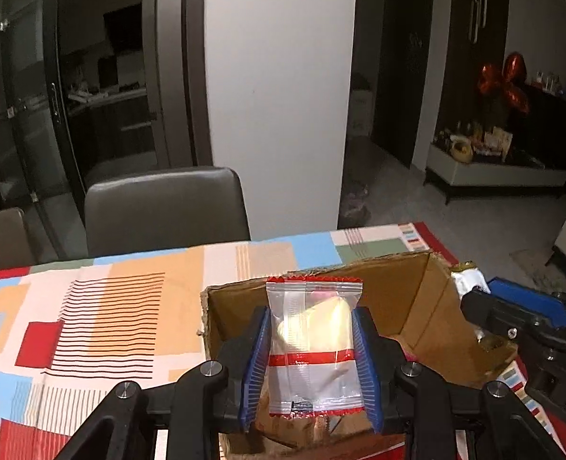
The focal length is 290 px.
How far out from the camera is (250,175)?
1.302m

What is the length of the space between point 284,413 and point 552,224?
3025mm

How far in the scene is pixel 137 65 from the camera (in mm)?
2718

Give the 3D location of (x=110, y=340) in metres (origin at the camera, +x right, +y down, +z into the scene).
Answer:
(-0.259, 0.158, 0.355)

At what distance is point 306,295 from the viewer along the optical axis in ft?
0.460

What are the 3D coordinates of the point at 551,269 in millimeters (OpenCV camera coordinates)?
(1887, 263, 1399)

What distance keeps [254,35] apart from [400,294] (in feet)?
3.530

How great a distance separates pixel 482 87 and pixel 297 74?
1779 millimetres

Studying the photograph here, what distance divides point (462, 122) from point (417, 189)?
0.738 m

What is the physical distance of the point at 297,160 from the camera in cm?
129.2

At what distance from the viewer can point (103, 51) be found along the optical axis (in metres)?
2.483

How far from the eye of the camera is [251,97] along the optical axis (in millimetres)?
1094

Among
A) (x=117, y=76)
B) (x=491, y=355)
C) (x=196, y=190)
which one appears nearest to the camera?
(x=491, y=355)

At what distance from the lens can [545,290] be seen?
49.40 inches

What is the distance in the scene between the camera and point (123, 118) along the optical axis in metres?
2.732

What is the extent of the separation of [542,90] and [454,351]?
10.108 ft

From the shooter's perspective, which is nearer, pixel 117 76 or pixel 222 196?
pixel 222 196

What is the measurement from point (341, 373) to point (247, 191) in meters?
1.263

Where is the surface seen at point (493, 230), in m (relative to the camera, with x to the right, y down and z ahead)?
(1.571, -0.010, 1.780)

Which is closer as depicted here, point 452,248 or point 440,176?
point 452,248

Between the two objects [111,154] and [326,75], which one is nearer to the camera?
[326,75]

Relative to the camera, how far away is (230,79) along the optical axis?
3.407 feet

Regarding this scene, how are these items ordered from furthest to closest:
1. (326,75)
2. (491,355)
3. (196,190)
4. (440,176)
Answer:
(440,176)
(326,75)
(196,190)
(491,355)
